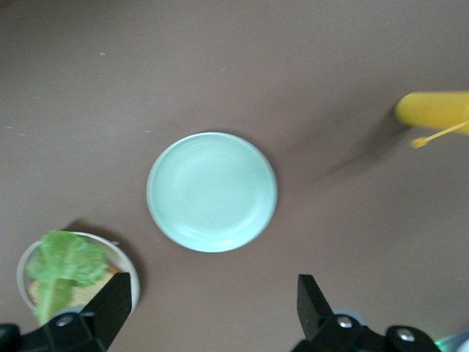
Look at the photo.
- Turn the picture a full 360 degrees. Is the lettuce located at <62, 268> now to the right or left of the yellow squeeze bottle located at <435, 111>?
- left
- Sweeping your eyes right to left across the picture, which one do you see second, the lettuce located at <62, 268> or the yellow squeeze bottle located at <435, 111>?
- the lettuce
